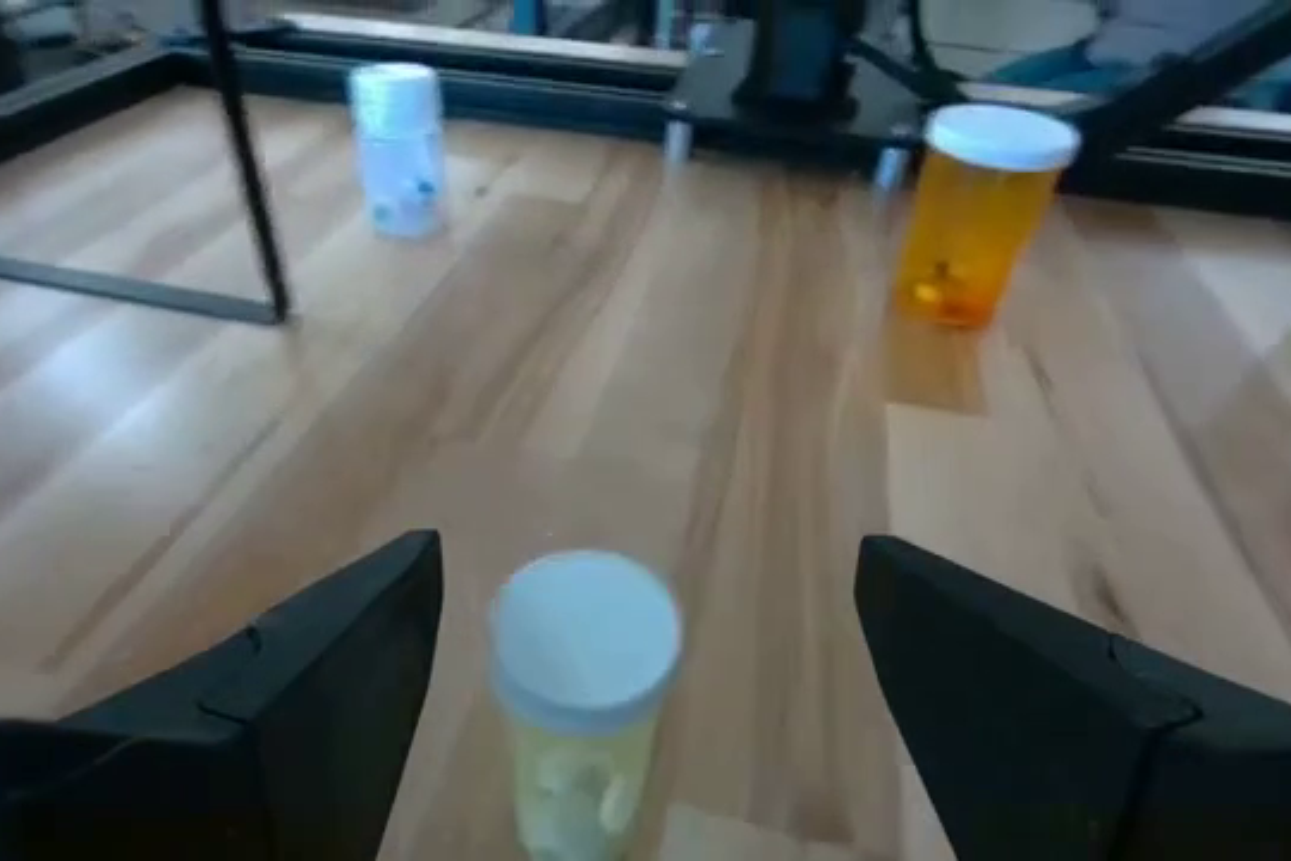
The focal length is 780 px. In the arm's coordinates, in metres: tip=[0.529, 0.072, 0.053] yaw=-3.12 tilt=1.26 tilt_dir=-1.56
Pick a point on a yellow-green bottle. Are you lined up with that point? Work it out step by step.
Yellow-green bottle: pixel (582, 701)
Going straight down, the gripper lands at: (666, 581)
Error right in the picture ≈ -0.011 m
Error up in the picture ≈ -0.017 m
Picture right, in the arm's axes = (cos(yaw), sin(yaw)) = (cos(-3.12), sin(-3.12)) = (-1.000, -0.022)
Picture up, in the arm's axes = (-sin(yaw), cos(yaw)) = (0.022, -1.000)
Move = error right * picture right + error up * picture up = -0.011 * (-1.000, -0.022) + (-0.017) * (0.022, -1.000) = (0.011, 0.017) m
New position = tip + move = (0.529, 0.072) + (0.011, 0.017) = (0.540, 0.089) m
Length of the move = sqrt(0.011^2 + 0.017^2) = 0.02025 m
Lined up (within 0.02 m)? 0.02025 >= 0.02, so no
